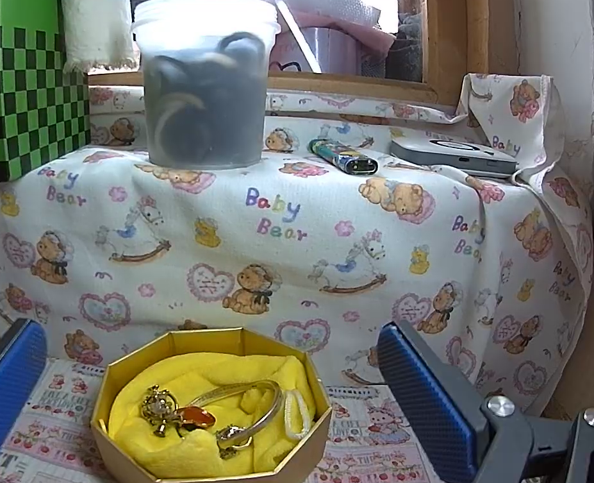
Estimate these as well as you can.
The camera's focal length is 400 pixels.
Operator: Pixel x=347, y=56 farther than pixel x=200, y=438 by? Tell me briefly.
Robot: 25.8 centimetres.
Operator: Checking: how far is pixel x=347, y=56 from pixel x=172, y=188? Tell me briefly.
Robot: Approximately 28.5 centimetres.
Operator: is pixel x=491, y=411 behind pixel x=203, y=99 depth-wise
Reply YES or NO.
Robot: NO
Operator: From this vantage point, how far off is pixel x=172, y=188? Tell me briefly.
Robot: About 20.7 centimetres from the camera.
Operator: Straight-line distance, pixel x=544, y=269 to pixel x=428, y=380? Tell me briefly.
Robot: Somewhere around 22.9 centimetres.
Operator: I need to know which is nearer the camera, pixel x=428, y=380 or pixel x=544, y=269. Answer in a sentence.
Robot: Pixel x=428, y=380 is closest.
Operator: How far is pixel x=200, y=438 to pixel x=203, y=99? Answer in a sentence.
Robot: They're about 17.5 centimetres apart.
